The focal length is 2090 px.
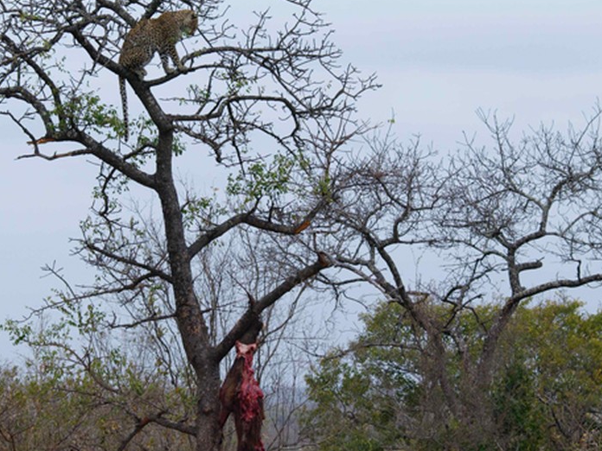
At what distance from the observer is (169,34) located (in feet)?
62.8

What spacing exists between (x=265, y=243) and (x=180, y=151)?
1844 centimetres

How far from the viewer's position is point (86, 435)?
24847 mm

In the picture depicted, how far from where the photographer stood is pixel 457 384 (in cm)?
4055

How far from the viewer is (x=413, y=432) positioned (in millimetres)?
39899

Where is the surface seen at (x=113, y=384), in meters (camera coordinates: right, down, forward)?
(-2.13, 1.80, 23.82)

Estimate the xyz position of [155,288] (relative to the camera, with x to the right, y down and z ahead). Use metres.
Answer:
(-1.51, 0.65, 21.63)

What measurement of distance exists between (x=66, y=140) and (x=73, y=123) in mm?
229

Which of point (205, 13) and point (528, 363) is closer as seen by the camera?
point (205, 13)

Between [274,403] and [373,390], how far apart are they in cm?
219

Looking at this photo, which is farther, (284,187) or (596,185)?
(596,185)

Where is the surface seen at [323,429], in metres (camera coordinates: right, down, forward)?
(0.49, 4.36, 44.77)

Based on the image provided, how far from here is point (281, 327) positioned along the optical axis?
1505 inches

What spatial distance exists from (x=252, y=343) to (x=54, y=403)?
7746 mm

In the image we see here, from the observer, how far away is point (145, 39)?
19064 millimetres

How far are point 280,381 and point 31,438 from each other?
19840mm

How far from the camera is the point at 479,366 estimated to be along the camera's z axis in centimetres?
3967

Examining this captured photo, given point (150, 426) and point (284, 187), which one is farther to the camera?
point (150, 426)

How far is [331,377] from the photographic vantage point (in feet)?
148

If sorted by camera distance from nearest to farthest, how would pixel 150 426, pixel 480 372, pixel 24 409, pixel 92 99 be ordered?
pixel 92 99
pixel 24 409
pixel 150 426
pixel 480 372

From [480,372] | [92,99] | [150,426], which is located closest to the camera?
[92,99]

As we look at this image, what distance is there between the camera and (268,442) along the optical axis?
43258 millimetres

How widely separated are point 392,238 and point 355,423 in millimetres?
15200
